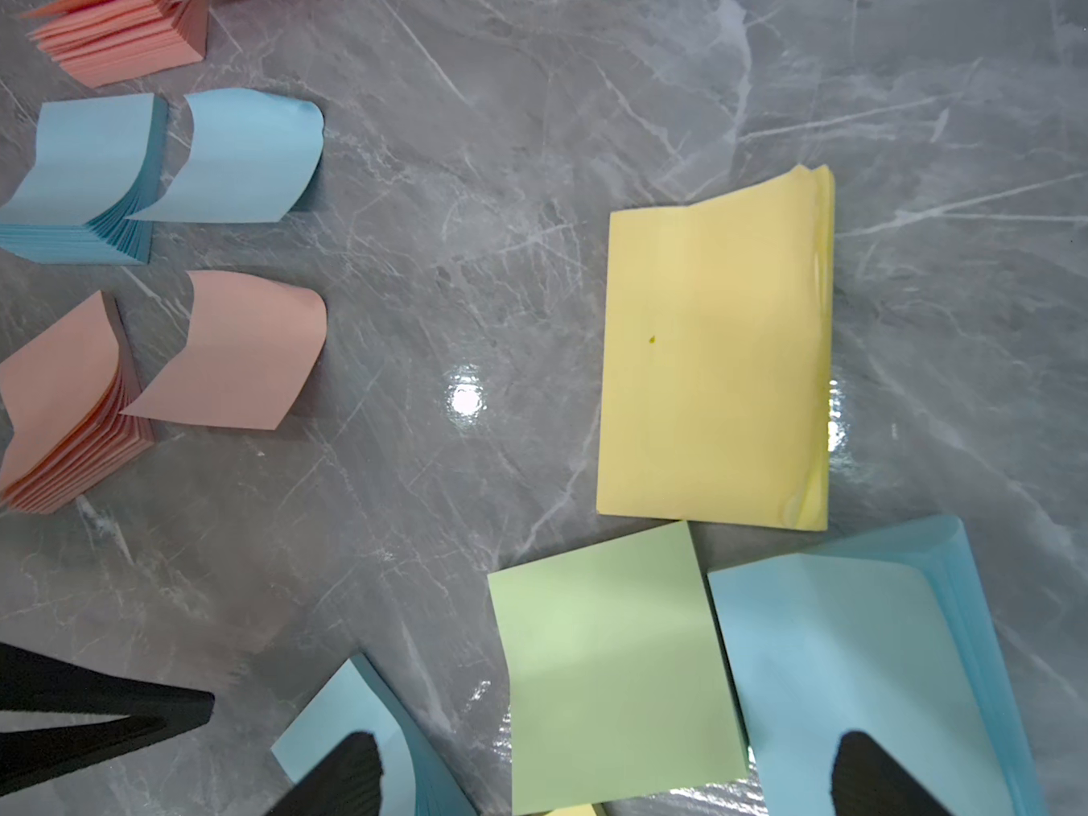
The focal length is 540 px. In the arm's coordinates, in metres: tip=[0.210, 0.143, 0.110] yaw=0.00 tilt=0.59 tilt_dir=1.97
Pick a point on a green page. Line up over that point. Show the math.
Green page: pixel (626, 727)
Spot straight below the gripper: (678, 635)
Offset right in the picture ≈ -0.016 m
Offset up in the picture ≈ -0.027 m
Picture right, in the arm's axes = (cos(yaw), sin(yaw)) = (cos(0.00), sin(0.00)) = (1.000, 0.000)
Picture up, in the arm's axes = (-sin(yaw), cos(yaw)) = (0.000, 1.000)
Move = offset right × picture right + offset up × picture up = -0.016 × (1.000, 0.000) + (-0.027) × (0.000, 1.000) = (-0.016, -0.027) m
Goal = tip + move = (0.210, 0.143) + (-0.016, -0.027) = (0.194, 0.116) m
Length of the move = √((-0.016)² + (-0.027)²) = 0.031 m
Lined up to begin with (within 0.02 m)? 0.031 ≥ 0.02, so no
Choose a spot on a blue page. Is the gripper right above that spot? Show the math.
Blue page: pixel (256, 146)
Spot straight below the gripper: (678, 635)
Offset right in the picture ≈ -0.195 m
Offset up in the picture ≈ 0.193 m
Picture right, in the arm's axes = (cos(yaw), sin(yaw)) = (cos(0.00), sin(0.00)) = (1.000, 0.000)
Picture up, in the arm's axes = (-sin(yaw), cos(yaw)) = (0.000, 1.000)
Move = offset right × picture right + offset up × picture up = -0.195 × (1.000, 0.000) + 0.193 × (0.000, 1.000) = (-0.195, 0.193) m
Goal = tip + move = (0.210, 0.143) + (-0.195, 0.193) = (0.015, 0.336) m
Length of the move = √((-0.195)² + 0.193²) = 0.274 m
Lined up (within 0.02 m)? 0.274 ≥ 0.02, so no
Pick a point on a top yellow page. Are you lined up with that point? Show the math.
Top yellow page: pixel (717, 348)
Spot straight below the gripper: (678, 635)
Offset right in the picture ≈ 0.014 m
Offset up in the picture ≈ 0.088 m
Picture right, in the arm's axes = (cos(yaw), sin(yaw)) = (cos(0.00), sin(0.00)) = (1.000, 0.000)
Picture up, in the arm's axes = (-sin(yaw), cos(yaw)) = (0.000, 1.000)
Move = offset right × picture right + offset up × picture up = 0.014 × (1.000, 0.000) + 0.088 × (0.000, 1.000) = (0.014, 0.088) m
Goal = tip + move = (0.210, 0.143) + (0.014, 0.088) = (0.224, 0.231) m
Length of the move = √(0.014² + 0.088²) = 0.089 m
Lined up (within 0.02 m)? 0.089 ≥ 0.02, so no
